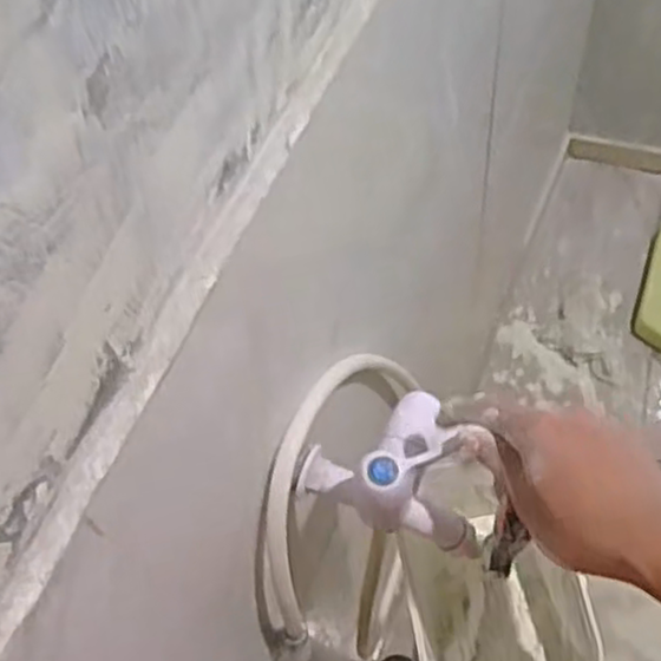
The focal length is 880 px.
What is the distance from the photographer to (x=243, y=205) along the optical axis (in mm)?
432

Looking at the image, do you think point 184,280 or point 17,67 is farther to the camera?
point 184,280

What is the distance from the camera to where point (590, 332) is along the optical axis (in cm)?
147.9

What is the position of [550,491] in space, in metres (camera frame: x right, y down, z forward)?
(0.115, 0.084, 0.448)

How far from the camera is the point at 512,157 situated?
1526 mm

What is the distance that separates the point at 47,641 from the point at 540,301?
1.284 metres

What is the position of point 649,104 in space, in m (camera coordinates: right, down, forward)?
(0.580, -0.409, 1.579)

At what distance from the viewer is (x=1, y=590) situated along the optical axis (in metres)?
0.339

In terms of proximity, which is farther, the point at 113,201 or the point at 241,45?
the point at 241,45

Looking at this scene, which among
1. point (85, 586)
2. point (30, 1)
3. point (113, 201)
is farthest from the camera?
point (85, 586)

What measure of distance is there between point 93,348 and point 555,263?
51.30 inches

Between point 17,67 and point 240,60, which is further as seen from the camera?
point 240,60

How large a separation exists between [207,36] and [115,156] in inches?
2.93

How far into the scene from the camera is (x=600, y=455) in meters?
0.439

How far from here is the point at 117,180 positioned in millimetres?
337

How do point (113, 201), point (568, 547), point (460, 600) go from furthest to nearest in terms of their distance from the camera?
1. point (460, 600)
2. point (568, 547)
3. point (113, 201)

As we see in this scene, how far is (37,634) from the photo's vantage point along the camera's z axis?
35.4 centimetres

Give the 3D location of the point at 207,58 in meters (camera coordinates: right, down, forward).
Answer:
(-0.051, -0.114, 0.374)

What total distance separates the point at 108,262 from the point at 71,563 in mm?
126

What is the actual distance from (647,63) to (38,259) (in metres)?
1.443

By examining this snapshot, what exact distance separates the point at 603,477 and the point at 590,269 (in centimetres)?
131.3

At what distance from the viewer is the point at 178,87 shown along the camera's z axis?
0.360 metres

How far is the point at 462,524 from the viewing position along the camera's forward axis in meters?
0.576
